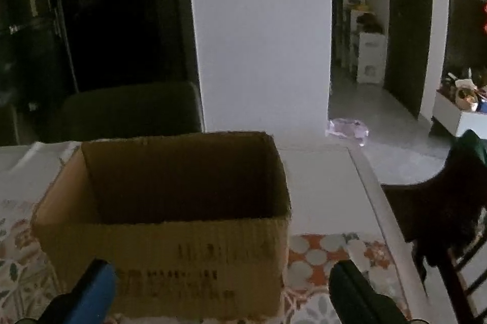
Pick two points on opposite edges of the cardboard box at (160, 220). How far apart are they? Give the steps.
Real size: about 19.8 cm
Opposite edges: (159, 137), (163, 315)
Apparent size = sqrt((163 - 159)^2 + (315 - 137)^2) = 178 px
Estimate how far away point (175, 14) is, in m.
1.311
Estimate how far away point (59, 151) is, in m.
0.690
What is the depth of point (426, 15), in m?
1.944
